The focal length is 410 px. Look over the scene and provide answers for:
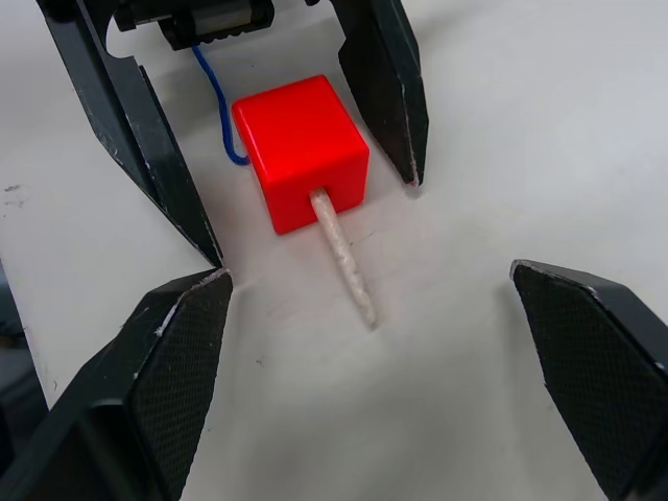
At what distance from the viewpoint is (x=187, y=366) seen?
73 millimetres

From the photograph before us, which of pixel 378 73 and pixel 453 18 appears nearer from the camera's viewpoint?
pixel 378 73

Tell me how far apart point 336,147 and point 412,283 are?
0.138ft

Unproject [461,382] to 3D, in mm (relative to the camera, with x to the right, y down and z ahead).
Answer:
(32, 34, 102)

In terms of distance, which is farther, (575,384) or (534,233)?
(534,233)

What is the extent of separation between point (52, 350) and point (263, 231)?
0.06m

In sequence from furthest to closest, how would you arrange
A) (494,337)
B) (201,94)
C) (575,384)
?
(201,94) > (494,337) > (575,384)

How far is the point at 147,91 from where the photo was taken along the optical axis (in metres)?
0.09

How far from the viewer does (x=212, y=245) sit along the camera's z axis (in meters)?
0.10

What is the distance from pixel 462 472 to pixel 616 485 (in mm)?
34

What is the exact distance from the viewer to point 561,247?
11.7cm

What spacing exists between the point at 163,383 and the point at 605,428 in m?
0.07

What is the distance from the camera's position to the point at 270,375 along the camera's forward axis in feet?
0.34

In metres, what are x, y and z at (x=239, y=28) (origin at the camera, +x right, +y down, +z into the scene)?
(-0.030, -0.069, 0.128)

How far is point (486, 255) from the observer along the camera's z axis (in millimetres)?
116

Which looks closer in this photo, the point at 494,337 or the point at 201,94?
the point at 494,337

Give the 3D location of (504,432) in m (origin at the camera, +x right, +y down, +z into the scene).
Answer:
(0.041, 0.044, 0.096)

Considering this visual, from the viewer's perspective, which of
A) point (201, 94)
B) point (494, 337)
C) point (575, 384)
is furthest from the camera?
point (201, 94)

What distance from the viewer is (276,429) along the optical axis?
96mm

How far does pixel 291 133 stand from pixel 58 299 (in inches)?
2.99

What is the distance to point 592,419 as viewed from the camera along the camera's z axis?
72mm

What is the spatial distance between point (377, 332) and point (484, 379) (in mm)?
29

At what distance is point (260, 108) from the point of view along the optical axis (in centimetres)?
10.8
